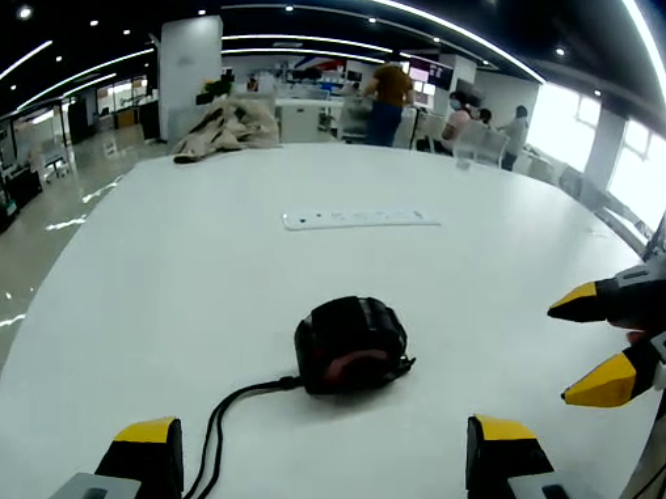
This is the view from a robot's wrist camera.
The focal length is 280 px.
(1) What depth does the camera see the spot at (528, 253) at? Give it in cm. Digits only.
Solution: 49.3
(2) How far away from the viewer does the spot at (279, 487) sit? Give it in cm. Digits only.
Solution: 14.7
(3) Need the closer of the spot at (382, 72) and the spot at (177, 335) to the camera.
Solution: spot at (177, 335)
(4) distance from camera to the spot at (484, 277)? Give it in cm. Digits only.
Solution: 39.5
(5) depth from camera for the spot at (430, 486)
Give it in cm. Digits only.
Solution: 15.1
(6) Depth of the spot at (425, 121) from the viewer? Give it in cm. Digits only.
Solution: 324.3
